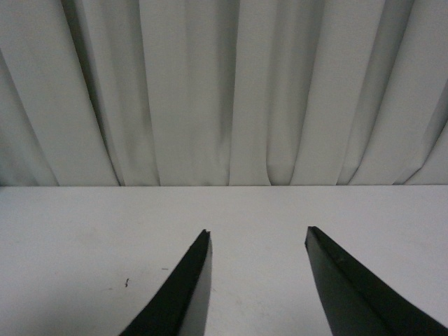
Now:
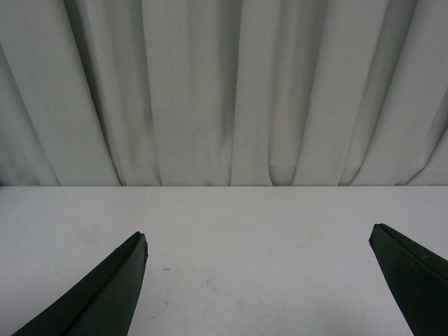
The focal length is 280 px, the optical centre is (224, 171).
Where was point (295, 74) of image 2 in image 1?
[293, 74]
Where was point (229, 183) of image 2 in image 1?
[227, 183]
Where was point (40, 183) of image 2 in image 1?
[38, 184]
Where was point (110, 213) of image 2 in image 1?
[108, 213]
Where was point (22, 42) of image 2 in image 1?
[20, 43]
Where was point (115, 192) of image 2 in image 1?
[113, 192]
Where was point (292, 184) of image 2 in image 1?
[291, 184]
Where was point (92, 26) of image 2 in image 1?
[90, 26]
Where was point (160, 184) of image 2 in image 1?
[159, 184]
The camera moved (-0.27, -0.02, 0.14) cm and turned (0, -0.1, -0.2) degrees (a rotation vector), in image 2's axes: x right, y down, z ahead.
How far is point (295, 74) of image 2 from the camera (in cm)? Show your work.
Match in image 1: (293, 74)
Lens distortion: small
Without the rotation = (293, 74) rotated by (0, 0.1, 0.2) degrees = (294, 74)
Parallax in x = 294 − 295 = -1 px, too small to triangulate
Depth ≈ 46.5 cm
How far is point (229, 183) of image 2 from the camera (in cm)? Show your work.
Match in image 1: (227, 183)
Lens distortion: small
Without the rotation = (227, 183) rotated by (0, 0.1, 0.2) degrees = (227, 183)
Parallax in x = 227 − 229 = -2 px, too small to triangulate
Depth ≈ 60.1 cm
